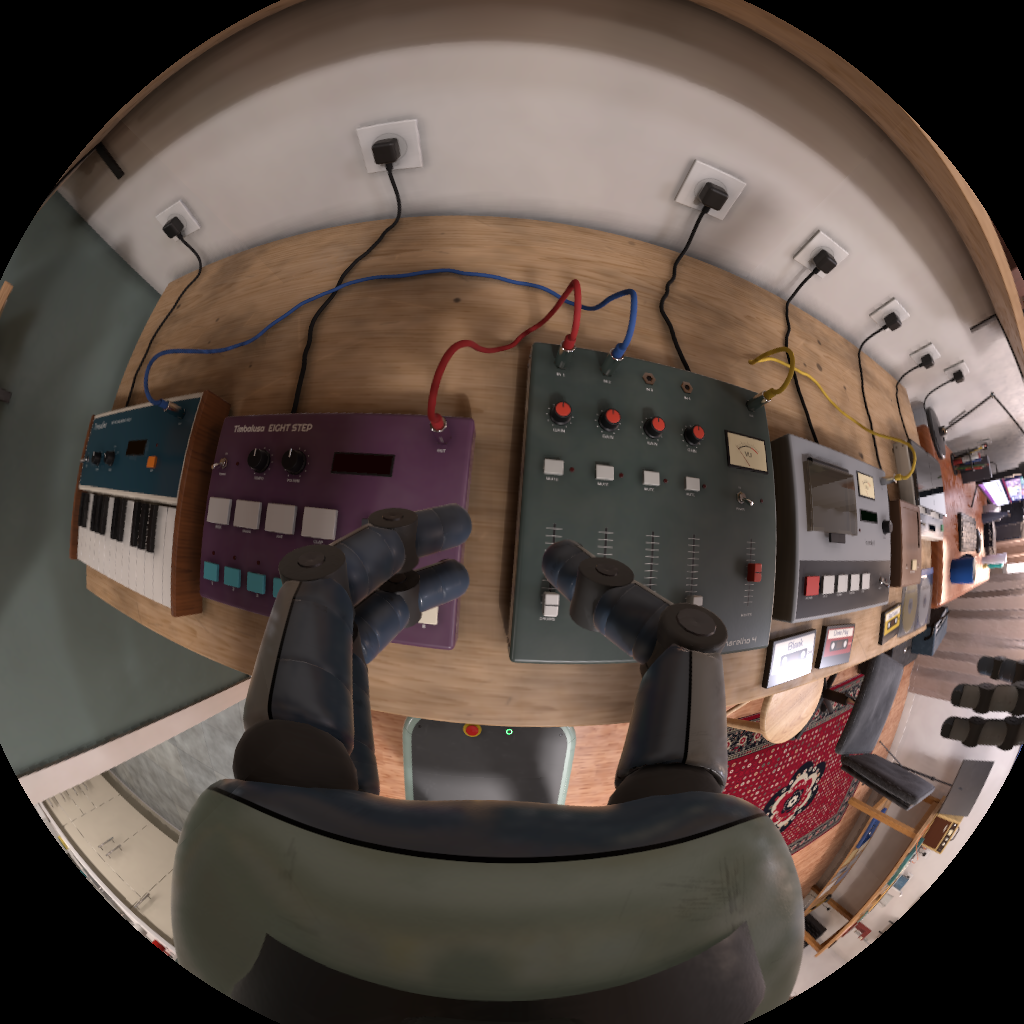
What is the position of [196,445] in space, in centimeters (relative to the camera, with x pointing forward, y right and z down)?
(25.7, -35.3, -7.4)

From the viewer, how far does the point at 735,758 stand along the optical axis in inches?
39.99

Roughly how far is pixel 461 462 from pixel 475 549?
8.2cm

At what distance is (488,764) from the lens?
0.748m

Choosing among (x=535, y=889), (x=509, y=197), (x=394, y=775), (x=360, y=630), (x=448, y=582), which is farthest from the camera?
(x=394, y=775)

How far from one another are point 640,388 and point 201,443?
0.478 m

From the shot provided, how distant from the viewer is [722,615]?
0.886 feet

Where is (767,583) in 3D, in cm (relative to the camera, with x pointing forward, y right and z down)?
(27.7, 26.6, 7.4)

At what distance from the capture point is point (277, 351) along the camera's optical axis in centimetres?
32.4

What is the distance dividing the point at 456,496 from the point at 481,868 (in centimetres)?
26.4

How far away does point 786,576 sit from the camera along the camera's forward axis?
29.1 cm

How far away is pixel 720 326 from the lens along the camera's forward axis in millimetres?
368

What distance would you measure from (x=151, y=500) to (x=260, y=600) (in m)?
0.224

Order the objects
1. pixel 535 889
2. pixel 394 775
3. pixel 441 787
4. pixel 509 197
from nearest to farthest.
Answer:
pixel 535 889 < pixel 509 197 < pixel 441 787 < pixel 394 775

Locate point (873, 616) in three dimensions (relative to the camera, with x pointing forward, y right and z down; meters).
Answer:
(0.331, 0.642, 0.186)

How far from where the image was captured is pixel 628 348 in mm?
349

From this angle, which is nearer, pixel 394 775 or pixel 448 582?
pixel 448 582

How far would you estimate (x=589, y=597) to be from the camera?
0.327ft

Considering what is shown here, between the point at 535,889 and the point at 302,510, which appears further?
the point at 302,510

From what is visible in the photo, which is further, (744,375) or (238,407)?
(744,375)

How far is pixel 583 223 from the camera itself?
384 millimetres

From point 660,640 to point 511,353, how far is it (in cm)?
33.3

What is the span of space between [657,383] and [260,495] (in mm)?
401
